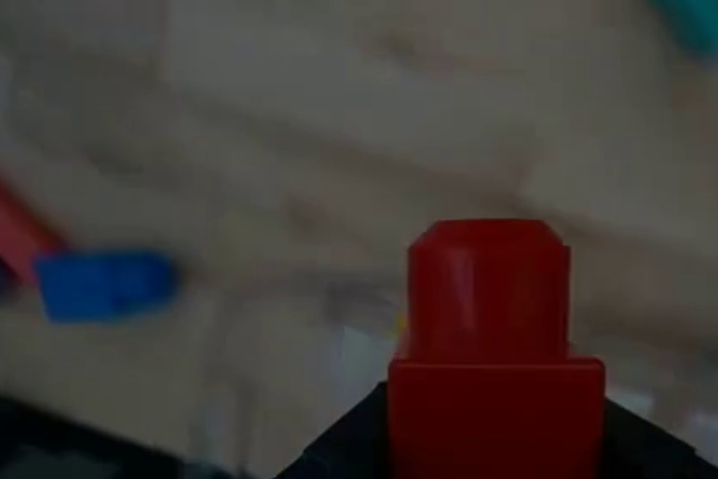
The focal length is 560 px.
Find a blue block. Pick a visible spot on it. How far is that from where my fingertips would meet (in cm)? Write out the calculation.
Where the fingertips would meet: at (485, 403), depth: about 10.9 cm
Blue block: at (103, 287), depth: about 27.2 cm
Forward = object depth - fingertip depth = 27.2 - 10.9 = 16.3 cm
Right of the fingertips: about -17.3 cm
Down from the fingertips: about -2.9 cm
Total distance = sqrt(forward^2 + right^2 + down^2) = sqrt(16.3^2 + (-17.3)^2 + (-2.9)^2) = 23.9 cm
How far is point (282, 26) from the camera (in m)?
0.263
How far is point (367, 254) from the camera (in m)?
0.287
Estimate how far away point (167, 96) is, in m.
0.277
